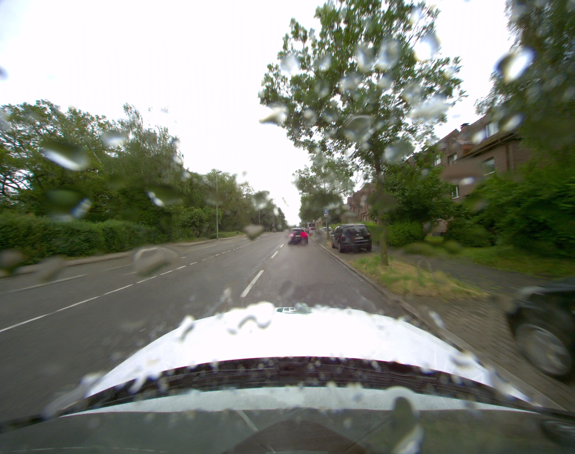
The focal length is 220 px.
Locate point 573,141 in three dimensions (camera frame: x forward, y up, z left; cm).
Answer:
(634, 244, -832)

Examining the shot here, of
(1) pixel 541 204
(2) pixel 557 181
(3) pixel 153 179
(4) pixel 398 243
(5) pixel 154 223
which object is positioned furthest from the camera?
(5) pixel 154 223

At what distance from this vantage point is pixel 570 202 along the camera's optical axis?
581 cm

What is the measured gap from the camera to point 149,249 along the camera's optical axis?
1871cm

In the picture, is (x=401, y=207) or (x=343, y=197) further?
(x=343, y=197)

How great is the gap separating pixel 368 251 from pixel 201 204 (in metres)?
36.9

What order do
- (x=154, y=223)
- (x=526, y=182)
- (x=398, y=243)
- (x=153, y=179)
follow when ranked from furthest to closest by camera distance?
(x=154, y=223) → (x=153, y=179) → (x=398, y=243) → (x=526, y=182)

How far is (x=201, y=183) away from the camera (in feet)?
167

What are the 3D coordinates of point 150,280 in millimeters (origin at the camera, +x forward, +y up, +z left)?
(6370, -1614, 4162)

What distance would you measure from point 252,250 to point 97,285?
9.09m

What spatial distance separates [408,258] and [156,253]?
52.7ft

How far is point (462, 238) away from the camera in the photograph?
38.8 feet

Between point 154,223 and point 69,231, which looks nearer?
point 69,231

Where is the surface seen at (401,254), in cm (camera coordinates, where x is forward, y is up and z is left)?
(1011, -135, -515)

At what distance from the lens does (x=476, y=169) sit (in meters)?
16.4

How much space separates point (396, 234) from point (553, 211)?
21.4 feet

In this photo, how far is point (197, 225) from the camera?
1156 inches

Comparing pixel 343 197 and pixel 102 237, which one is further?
pixel 343 197

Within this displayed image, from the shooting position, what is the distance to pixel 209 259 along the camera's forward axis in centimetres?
1079

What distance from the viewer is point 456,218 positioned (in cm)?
1250

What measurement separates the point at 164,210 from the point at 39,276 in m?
13.6

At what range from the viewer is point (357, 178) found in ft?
27.8

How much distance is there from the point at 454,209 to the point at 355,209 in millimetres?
39449
